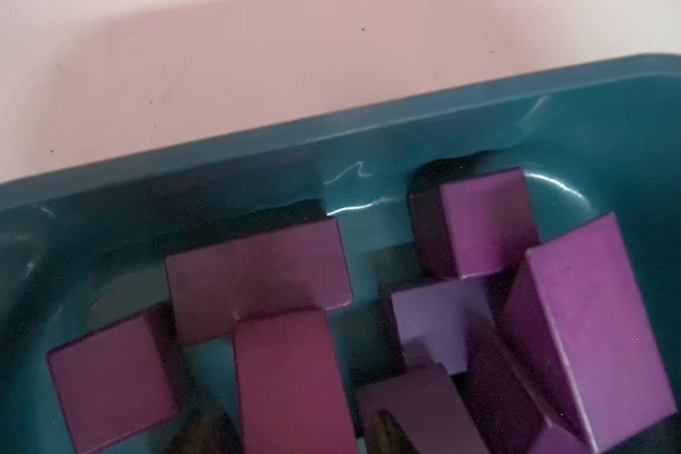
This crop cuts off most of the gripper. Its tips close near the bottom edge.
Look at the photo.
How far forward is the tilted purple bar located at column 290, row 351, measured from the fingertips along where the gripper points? Around 26 mm
